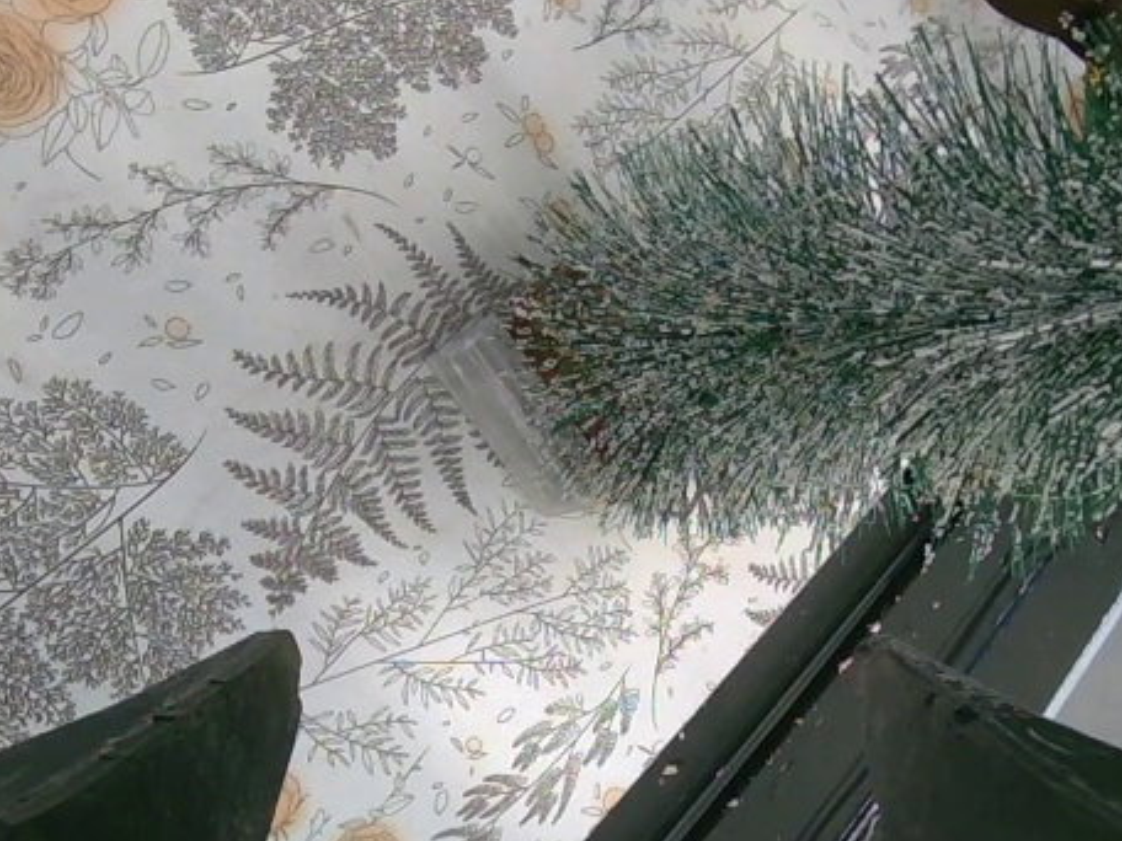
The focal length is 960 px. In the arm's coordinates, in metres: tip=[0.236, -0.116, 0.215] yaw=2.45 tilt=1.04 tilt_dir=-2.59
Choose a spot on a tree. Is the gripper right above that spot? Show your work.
Tree: pixel (933, 279)
Spot straight below the gripper: (289, 634)
Error right in the image ~ 0.090 m
Error up in the image ~ 0.080 m
Image right, in the arm's axes = (cos(yaw), sin(yaw)) = (cos(2.45), sin(2.45)) = (-0.770, 0.638)
Image up, in the arm's axes = (-sin(yaw), cos(yaw)) = (-0.638, -0.770)
Move = error right * image right + error up * image up = 0.090 * (-0.770, 0.638) + 0.080 * (-0.638, -0.770) = (-0.120, -0.004) m
Target = tip + move = (0.236, -0.116) + (-0.120, -0.004) = (0.116, -0.120) m
Length of the move = sqrt((-0.120)**2 + (-0.004)**2) = 0.120 m
Lined up (within 0.02 m)? 0.120 >= 0.02, so no
